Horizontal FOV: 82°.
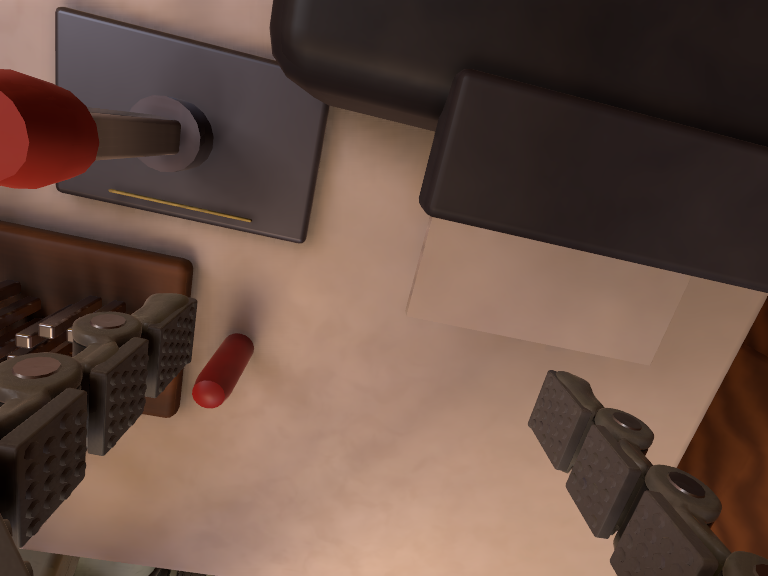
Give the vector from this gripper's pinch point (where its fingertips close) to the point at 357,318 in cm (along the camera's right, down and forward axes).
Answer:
(-1.8, 0.0, 21.6)

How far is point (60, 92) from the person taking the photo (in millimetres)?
159

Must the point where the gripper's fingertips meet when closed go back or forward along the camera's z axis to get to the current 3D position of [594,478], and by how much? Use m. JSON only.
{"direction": "back", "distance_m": 0.032}

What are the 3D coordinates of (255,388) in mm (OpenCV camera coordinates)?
(-111, 87, 381)

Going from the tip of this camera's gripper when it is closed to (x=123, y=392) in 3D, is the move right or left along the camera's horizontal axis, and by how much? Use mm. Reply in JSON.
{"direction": "left", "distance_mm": 56}

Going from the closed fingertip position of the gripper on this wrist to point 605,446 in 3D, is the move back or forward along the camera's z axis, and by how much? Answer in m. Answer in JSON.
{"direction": "back", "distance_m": 0.034}

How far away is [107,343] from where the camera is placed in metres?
0.104

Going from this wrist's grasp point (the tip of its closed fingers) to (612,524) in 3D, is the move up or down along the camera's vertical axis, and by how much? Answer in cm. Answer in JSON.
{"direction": "down", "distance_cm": 3.3}

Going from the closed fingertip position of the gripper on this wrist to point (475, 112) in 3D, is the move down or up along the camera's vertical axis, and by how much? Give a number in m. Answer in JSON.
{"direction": "up", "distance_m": 0.095}

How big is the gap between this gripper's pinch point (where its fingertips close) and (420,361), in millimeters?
236

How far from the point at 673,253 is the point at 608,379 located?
8.90 inches

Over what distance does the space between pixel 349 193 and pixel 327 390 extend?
0.558 ft

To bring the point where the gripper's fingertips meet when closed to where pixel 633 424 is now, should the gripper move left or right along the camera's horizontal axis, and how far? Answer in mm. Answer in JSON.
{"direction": "right", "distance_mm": 73}

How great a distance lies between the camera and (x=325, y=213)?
33.5cm

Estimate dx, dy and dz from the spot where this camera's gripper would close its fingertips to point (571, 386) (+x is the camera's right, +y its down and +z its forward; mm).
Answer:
(63, 5, -9)

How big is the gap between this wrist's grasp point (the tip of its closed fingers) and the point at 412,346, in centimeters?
22.8

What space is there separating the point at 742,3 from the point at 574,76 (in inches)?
2.71

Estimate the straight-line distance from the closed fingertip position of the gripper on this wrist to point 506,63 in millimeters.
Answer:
132

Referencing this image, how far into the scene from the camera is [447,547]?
0.445 m

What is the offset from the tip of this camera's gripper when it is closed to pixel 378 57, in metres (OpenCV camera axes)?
(0.002, -0.118, 0.030)
